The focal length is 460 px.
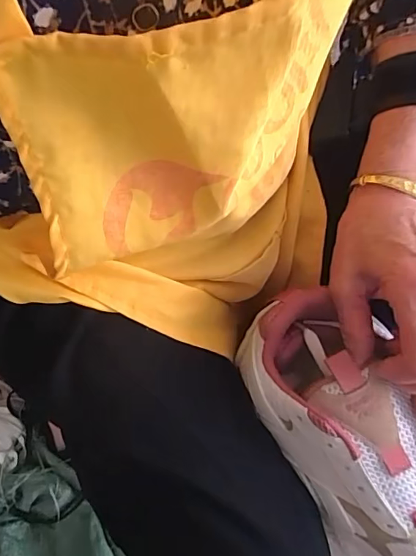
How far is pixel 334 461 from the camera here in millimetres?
304

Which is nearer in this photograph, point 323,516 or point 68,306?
point 68,306

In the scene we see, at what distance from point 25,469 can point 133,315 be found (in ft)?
1.374

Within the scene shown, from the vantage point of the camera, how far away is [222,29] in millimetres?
153

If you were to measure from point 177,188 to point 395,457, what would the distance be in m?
0.217

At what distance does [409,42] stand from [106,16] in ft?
0.696

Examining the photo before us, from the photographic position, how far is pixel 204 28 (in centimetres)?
15.1

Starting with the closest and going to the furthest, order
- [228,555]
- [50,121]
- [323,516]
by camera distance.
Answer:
1. [50,121]
2. [228,555]
3. [323,516]

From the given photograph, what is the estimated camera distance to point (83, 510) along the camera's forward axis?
1.983 ft

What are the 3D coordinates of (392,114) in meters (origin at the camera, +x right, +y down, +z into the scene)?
(0.111, -0.104, 0.321)

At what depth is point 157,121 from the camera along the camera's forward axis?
0.186 meters

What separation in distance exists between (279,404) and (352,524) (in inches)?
3.74

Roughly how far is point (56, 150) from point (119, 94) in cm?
3.8

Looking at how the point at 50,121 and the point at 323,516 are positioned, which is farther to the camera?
the point at 323,516

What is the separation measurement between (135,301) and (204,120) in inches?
6.14

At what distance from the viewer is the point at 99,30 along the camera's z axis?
0.194 metres

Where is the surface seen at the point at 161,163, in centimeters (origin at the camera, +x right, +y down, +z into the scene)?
(-2.4, -5.3, 21.3)

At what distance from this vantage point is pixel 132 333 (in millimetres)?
310

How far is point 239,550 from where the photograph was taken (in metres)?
0.281

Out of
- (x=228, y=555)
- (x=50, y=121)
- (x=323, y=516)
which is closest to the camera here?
(x=50, y=121)

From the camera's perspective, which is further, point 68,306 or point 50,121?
point 68,306

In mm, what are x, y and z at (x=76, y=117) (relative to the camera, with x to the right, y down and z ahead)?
(-57, -67, 186)

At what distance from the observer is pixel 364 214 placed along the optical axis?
0.315m
